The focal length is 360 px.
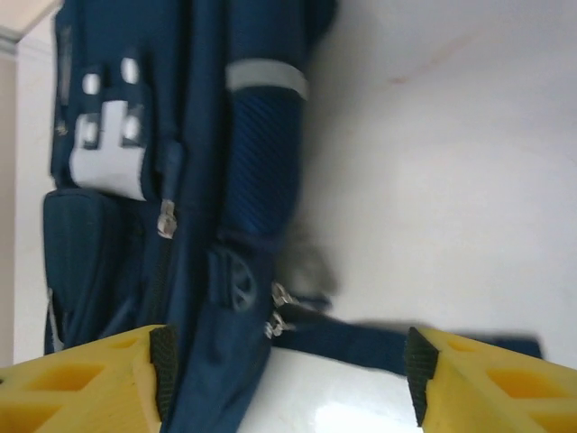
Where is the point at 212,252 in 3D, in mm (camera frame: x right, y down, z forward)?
(-39, 19, 185)

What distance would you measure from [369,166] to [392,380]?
0.124 m

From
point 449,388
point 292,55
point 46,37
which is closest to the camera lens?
point 449,388

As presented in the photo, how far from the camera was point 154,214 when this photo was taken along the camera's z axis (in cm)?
20.3

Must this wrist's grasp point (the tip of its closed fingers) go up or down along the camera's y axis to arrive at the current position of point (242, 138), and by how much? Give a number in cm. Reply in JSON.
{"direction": "up", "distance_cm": 7.1}

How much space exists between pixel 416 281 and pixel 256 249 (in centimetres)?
9.0

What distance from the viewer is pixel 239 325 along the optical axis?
0.593 feet

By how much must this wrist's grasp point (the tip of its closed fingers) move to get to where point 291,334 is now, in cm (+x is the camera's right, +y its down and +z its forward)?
(0.2, 4.5, 14.2)

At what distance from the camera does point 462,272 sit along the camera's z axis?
18.0 cm

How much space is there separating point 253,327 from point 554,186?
0.156 m

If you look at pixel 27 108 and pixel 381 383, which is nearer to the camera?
pixel 381 383

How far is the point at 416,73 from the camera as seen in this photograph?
0.195 m

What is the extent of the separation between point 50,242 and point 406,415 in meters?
0.254

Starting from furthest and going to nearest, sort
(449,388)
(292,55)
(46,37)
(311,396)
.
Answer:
1. (46,37)
2. (311,396)
3. (292,55)
4. (449,388)

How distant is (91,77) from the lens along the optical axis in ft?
0.801

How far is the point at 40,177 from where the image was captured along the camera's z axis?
53.5 centimetres

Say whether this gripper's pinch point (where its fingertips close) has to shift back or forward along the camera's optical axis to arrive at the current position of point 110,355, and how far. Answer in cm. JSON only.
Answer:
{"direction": "back", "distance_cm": 2.2}

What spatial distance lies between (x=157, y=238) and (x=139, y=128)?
6.6cm

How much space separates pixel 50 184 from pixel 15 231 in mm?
169

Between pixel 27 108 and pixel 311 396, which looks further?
pixel 27 108

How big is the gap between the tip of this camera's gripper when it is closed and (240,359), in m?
0.102

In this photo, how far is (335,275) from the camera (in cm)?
22.4

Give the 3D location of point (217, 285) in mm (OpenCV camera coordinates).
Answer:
(-36, 36, 184)

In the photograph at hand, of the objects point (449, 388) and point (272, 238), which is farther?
point (272, 238)

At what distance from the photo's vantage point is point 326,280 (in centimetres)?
22.7

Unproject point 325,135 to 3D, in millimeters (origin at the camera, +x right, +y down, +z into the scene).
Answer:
(25, -52, 230)

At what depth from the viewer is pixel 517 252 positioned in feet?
0.543
